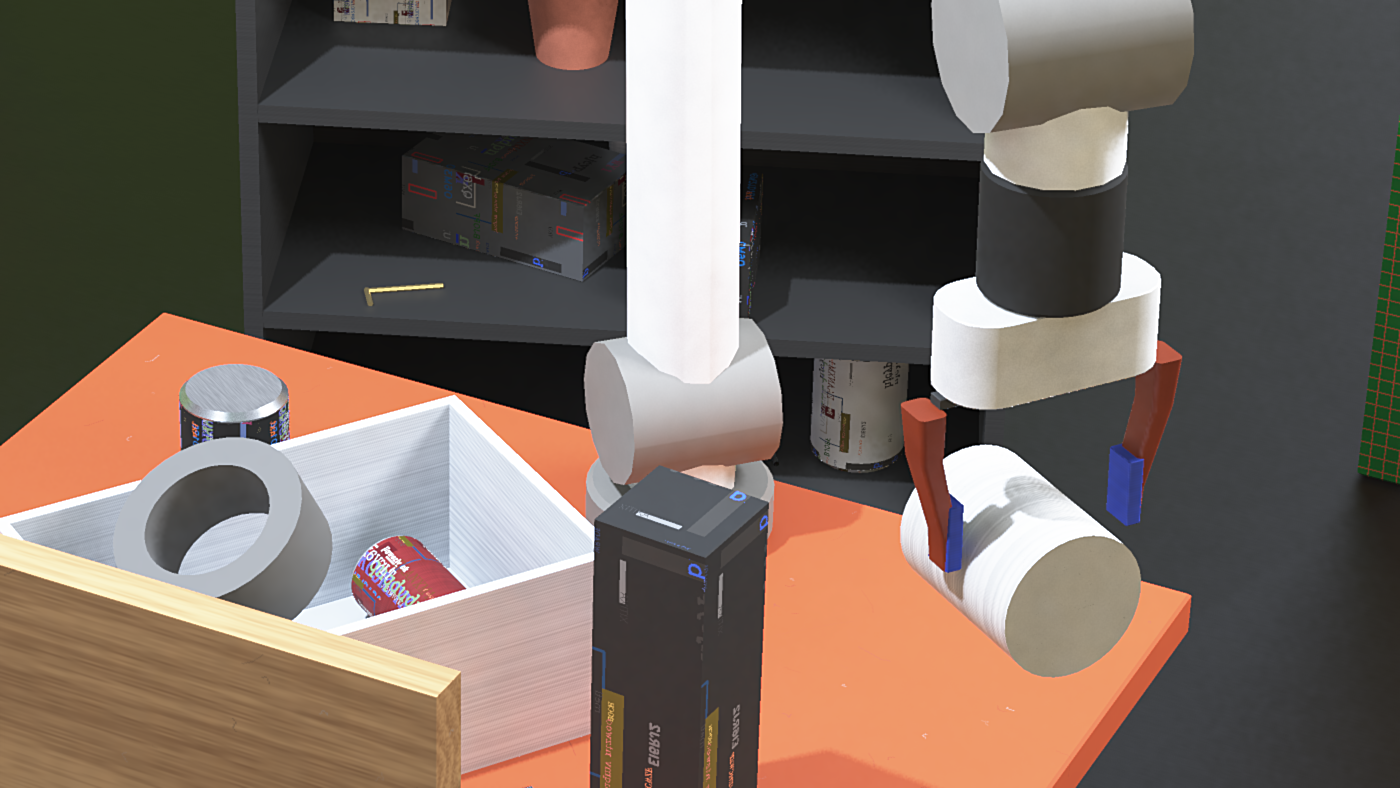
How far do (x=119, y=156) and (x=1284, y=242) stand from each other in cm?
117.6

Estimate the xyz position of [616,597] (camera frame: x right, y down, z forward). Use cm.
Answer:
(-4.5, 11.0, 244.3)

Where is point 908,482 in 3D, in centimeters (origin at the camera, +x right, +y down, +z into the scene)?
(17.1, 7.2, 369.7)

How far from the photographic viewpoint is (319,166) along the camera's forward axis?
375.8cm

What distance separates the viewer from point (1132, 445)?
2301 millimetres

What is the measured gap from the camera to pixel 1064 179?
216.5 centimetres

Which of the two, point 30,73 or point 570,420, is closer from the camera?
point 570,420

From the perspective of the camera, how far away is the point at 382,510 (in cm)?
272.5

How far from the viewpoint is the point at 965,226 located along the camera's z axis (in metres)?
3.698

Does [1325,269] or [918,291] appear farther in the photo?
[1325,269]

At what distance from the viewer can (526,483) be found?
2647mm

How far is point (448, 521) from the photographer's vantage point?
9.042 ft

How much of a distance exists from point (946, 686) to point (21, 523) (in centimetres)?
55.2

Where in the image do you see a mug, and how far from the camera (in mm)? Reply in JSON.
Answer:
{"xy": [1028, 565], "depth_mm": 2235}

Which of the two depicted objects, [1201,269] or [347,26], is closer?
[347,26]

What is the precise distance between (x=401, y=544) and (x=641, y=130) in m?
0.286

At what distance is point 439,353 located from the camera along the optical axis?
3857mm

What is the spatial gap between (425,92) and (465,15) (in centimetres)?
14.0
